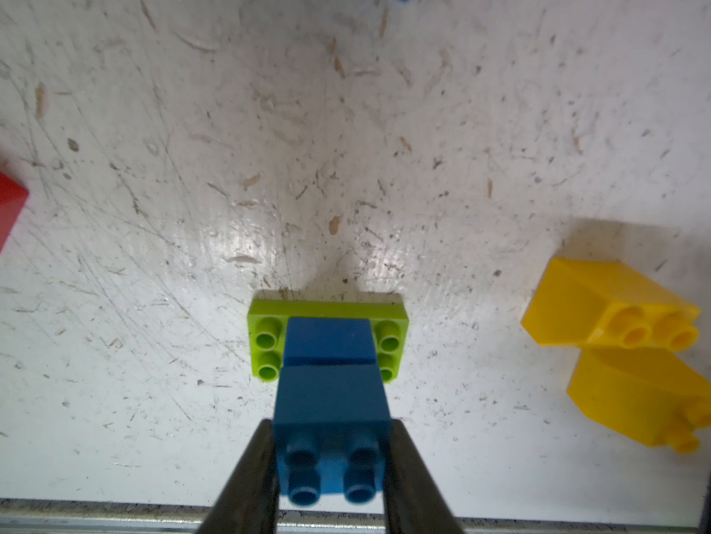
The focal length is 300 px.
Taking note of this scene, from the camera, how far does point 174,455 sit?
0.158 meters

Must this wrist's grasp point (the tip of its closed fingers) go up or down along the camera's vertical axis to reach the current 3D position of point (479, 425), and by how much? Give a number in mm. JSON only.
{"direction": "down", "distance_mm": 31}

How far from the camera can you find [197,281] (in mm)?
110

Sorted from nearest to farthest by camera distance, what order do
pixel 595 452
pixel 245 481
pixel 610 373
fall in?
pixel 245 481
pixel 610 373
pixel 595 452

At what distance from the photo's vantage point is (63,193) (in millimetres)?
90

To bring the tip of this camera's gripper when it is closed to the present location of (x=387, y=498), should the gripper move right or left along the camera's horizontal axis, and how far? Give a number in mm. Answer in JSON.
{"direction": "right", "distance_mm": 17}

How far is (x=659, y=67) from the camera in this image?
0.095 meters

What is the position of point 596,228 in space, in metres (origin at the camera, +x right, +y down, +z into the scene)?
(0.088, -0.013, 0.118)

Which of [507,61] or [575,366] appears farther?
[575,366]

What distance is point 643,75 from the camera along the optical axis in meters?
0.095

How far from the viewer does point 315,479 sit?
0.080 meters

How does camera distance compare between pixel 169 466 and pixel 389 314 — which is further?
pixel 169 466

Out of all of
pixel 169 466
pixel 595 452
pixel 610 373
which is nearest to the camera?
pixel 610 373

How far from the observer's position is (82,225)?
0.095 metres

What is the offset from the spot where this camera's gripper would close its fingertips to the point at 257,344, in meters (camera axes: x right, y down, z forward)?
(-0.030, -0.023, 0.017)

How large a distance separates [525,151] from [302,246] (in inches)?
3.14

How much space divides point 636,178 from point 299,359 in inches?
5.06

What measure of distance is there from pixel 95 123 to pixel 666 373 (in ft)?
0.747

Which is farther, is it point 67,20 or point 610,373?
point 610,373

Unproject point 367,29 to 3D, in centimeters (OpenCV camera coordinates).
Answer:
(0.3, -6.0, 8.1)

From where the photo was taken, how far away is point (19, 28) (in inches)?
2.78

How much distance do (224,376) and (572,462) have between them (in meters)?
0.213

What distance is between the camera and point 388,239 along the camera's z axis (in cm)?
11.1

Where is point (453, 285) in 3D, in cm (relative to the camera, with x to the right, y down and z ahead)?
(3.9, 0.7, 12.3)

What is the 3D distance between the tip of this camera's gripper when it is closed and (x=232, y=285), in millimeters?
62
